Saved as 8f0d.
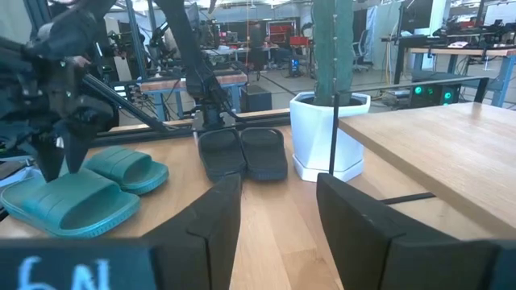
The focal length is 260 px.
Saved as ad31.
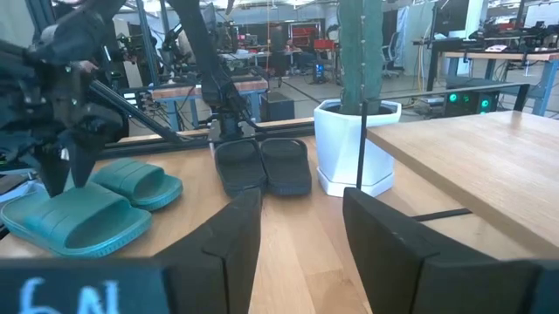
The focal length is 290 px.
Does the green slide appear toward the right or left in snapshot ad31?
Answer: left
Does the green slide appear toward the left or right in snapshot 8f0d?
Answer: left
